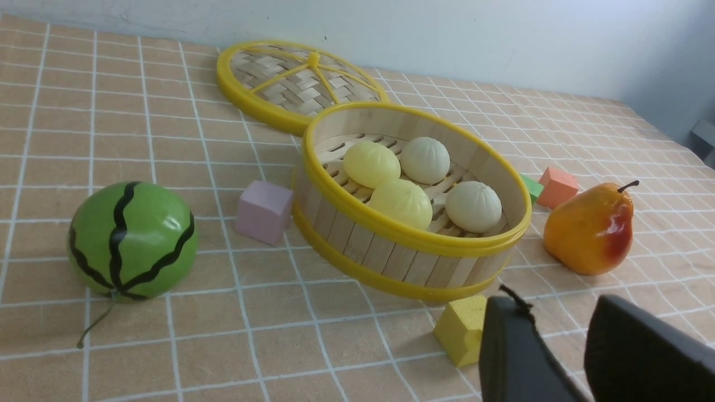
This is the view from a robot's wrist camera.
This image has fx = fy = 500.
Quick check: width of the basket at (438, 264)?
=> Probably around 20 cm.
